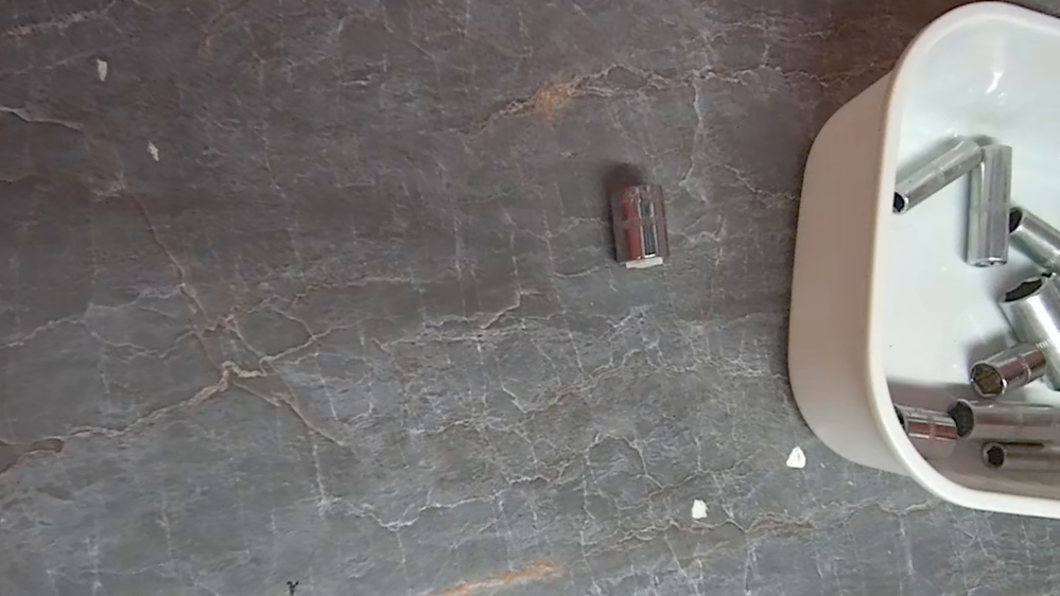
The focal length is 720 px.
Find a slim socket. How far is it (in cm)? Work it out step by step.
Location: (997, 160)
Edge pixels: (986, 266), (990, 145)
Size in the image = √((990 - 986)² + (266 - 145)²) = 121 px
Real size ≈ 5.0 cm
Distance = focal length · real size / size in the image = 720 · 5.0 / 121 = 29.8 cm
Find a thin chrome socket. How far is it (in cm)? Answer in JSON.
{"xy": [1040, 240], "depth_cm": 31.3}
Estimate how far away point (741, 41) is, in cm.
29.6
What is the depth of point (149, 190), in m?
0.238
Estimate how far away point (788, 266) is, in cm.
29.8
